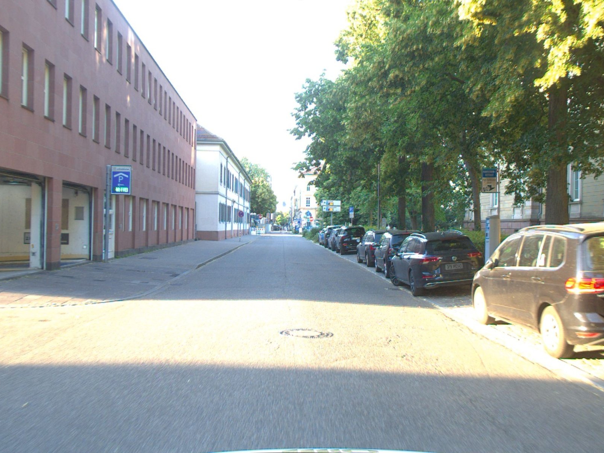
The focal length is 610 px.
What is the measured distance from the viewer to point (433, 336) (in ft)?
29.5

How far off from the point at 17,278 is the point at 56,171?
3.60 m

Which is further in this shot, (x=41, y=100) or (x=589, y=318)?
(x=41, y=100)

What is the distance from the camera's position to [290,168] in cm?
3498

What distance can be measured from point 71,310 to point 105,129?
13.5 meters

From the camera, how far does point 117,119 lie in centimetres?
2451

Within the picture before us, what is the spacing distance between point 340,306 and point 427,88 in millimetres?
7932

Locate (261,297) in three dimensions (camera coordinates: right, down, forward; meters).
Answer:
(-0.86, 1.43, 12.92)

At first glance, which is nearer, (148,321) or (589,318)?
(589,318)

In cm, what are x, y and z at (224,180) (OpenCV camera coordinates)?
(-737, -416, 5780)

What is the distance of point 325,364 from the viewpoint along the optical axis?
670 centimetres

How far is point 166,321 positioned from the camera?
951 cm

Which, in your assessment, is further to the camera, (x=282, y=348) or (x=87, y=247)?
(x=87, y=247)

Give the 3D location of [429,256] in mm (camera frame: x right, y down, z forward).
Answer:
(3023, 681, 14476)

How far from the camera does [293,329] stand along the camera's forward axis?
895 centimetres

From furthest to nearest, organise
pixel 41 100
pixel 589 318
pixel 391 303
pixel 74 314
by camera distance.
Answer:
pixel 41 100 → pixel 391 303 → pixel 74 314 → pixel 589 318

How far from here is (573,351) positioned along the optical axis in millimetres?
7715

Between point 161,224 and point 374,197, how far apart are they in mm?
17938

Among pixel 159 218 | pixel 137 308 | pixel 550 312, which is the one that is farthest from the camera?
pixel 159 218

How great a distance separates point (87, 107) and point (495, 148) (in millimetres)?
14836

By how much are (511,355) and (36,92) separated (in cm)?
1329

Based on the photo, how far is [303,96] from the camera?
31.3 metres

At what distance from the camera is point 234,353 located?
7.07 meters
